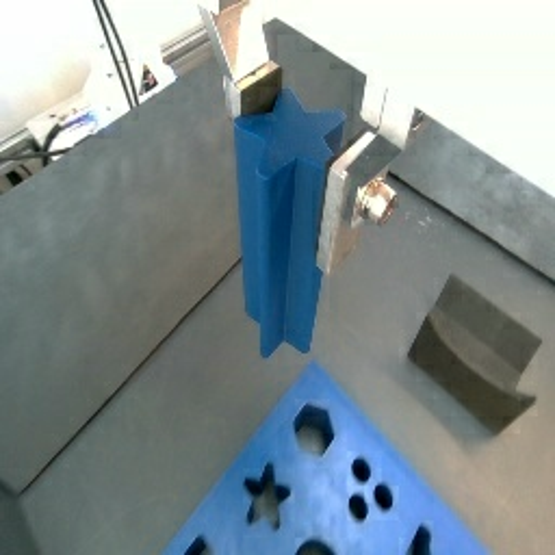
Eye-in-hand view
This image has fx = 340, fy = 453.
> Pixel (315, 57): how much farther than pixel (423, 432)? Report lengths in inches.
7.5
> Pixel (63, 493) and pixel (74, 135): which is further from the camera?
pixel (74, 135)
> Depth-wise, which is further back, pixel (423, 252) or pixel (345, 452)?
pixel (423, 252)
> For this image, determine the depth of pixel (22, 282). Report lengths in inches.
14.2
